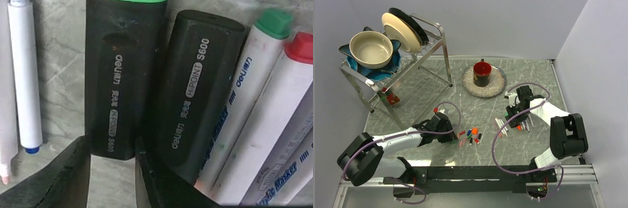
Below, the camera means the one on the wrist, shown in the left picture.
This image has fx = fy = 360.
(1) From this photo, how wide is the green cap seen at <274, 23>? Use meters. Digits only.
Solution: 0.011
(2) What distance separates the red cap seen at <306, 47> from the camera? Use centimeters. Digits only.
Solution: 11.3
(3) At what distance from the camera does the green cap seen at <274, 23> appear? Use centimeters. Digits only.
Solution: 12.0
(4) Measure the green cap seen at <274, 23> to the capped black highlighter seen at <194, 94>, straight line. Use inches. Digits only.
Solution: 1.4
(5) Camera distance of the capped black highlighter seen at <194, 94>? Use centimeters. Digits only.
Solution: 13.3
